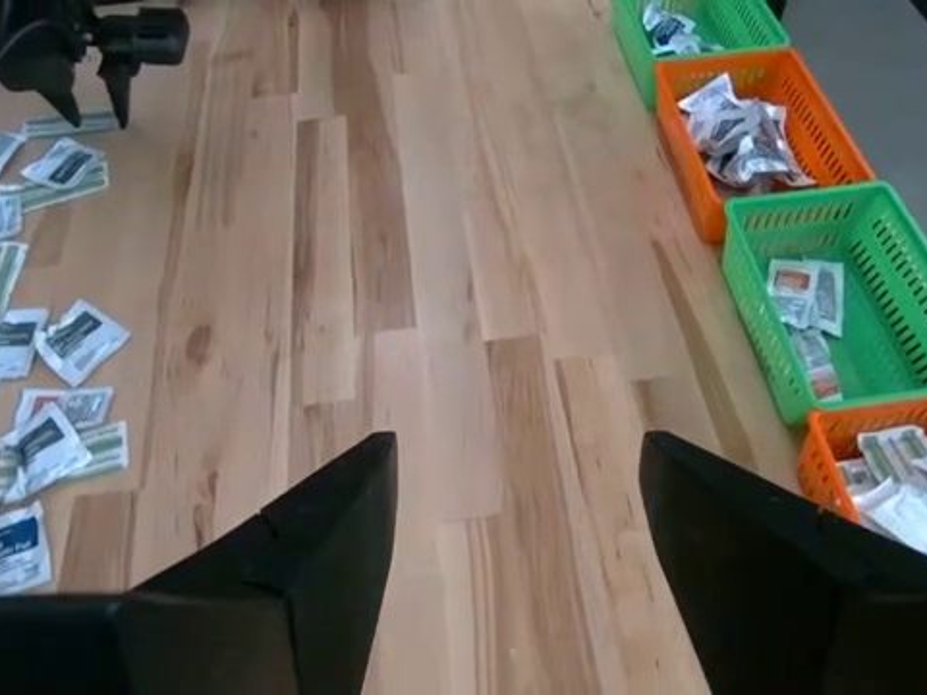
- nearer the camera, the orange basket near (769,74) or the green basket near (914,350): the green basket
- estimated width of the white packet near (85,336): 5cm
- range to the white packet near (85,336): 44cm
